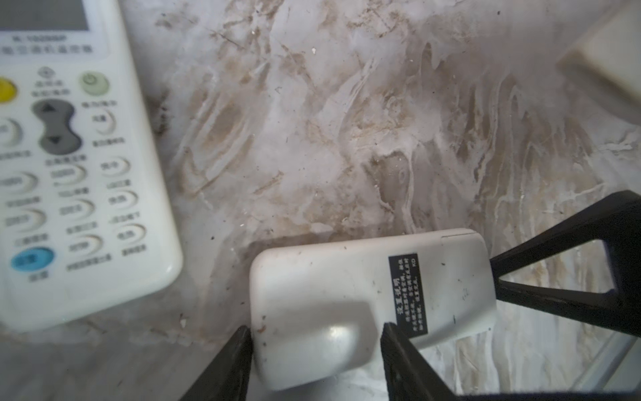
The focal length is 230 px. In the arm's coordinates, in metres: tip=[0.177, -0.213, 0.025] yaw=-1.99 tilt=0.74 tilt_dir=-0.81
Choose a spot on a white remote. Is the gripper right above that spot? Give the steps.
White remote: pixel (90, 244)
Going straight down, the gripper lands at: (313, 340)
Error right in the image ≈ -0.078 m
Error up in the image ≈ 0.037 m
Image right, in the arm's axes = (cos(yaw), sin(yaw)) = (cos(-1.99), sin(-1.99)) = (-0.407, -0.913)
Image up, in the arm's axes = (-sin(yaw), cos(yaw)) = (0.913, -0.407)
Move = error right × image right + error up × image up = -0.078 × (-0.407, -0.913) + 0.037 × (0.913, -0.407) = (0.066, 0.056) m
Goal = tip + move = (0.177, -0.213) + (0.066, 0.056) = (0.243, -0.157) m
Length of the move = √(0.066² + 0.056²) = 0.087 m
Lined up (within 0.02 m)? 0.087 ≥ 0.02, so no
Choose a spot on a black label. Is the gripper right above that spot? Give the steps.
Black label: pixel (404, 263)
Going straight down, the gripper lands at: (313, 340)
Error right in the image ≈ 0.047 m
Error up in the image ≈ 0.029 m
Image right, in the arm's axes = (cos(yaw), sin(yaw)) = (cos(-1.99), sin(-1.99)) = (-0.407, -0.913)
Image up, in the arm's axes = (-sin(yaw), cos(yaw)) = (0.913, -0.407)
Move = error right × image right + error up × image up = 0.047 × (-0.407, -0.913) + 0.029 × (0.913, -0.407) = (0.007, -0.055) m
Goal = tip + move = (0.177, -0.213) + (0.007, -0.055) = (0.184, -0.268) m
Length of the move = √(0.007² + (-0.055)²) = 0.055 m
Lined up (within 0.02 m)? 0.055 ≥ 0.02, so no
